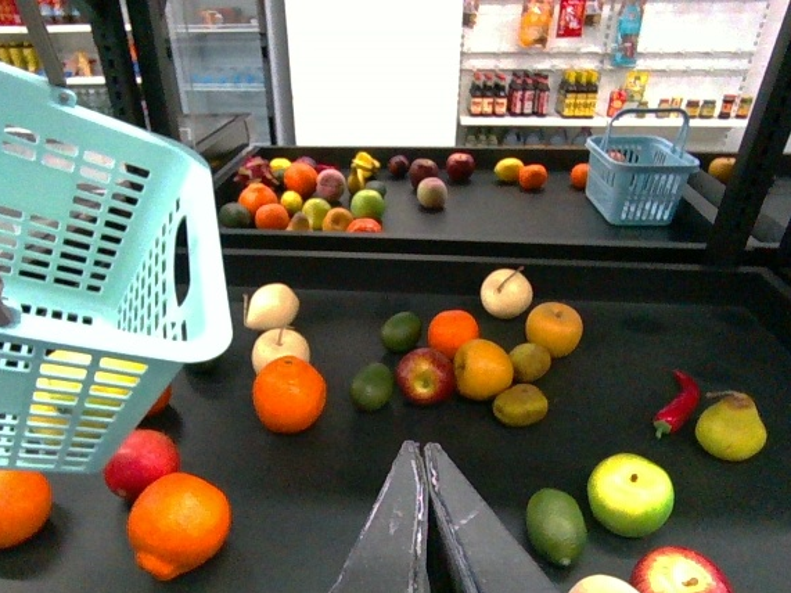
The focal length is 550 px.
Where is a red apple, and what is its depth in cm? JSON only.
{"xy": [423, 376], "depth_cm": 75.7}
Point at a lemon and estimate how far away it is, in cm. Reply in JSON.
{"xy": [507, 169], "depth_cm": 178.2}
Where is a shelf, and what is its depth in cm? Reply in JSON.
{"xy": [759, 534], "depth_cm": 59.2}
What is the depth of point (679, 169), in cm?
134.8
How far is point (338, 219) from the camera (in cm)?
133.3
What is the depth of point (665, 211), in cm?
140.8
